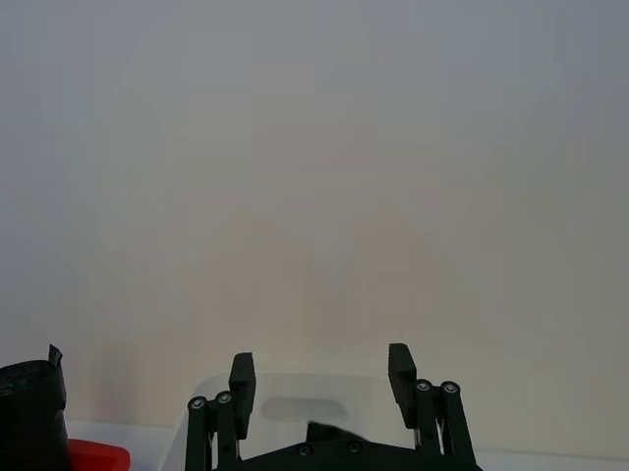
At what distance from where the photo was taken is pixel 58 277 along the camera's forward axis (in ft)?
1.266

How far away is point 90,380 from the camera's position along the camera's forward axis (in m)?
0.425

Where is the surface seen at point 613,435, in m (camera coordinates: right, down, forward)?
(0.325, 0.216, 0.415)

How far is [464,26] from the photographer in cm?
29.8

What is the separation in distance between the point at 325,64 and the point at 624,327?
37.6 centimetres

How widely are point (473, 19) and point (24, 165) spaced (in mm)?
406

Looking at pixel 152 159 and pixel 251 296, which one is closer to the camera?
pixel 152 159

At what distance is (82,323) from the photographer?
1.317 feet

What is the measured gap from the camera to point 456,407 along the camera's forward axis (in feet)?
0.448

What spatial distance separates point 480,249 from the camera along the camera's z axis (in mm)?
356

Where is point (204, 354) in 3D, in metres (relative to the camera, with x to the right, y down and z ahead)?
(-0.113, 0.126, 0.407)

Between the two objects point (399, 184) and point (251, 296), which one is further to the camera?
point (251, 296)

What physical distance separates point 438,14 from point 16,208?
16.25 inches

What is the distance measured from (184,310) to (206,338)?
38 millimetres

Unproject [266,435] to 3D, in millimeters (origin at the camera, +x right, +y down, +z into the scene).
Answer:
(-46, 200, 385)

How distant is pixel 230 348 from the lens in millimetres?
403

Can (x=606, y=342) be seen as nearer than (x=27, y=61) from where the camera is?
No

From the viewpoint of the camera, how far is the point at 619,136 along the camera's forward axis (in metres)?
0.318

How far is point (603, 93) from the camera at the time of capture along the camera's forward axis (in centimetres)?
30.8

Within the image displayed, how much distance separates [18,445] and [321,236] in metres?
0.276

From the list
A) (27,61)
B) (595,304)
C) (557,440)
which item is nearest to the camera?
(27,61)

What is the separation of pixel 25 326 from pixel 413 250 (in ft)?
1.340

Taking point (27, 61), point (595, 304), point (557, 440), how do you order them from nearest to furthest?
point (27, 61), point (595, 304), point (557, 440)
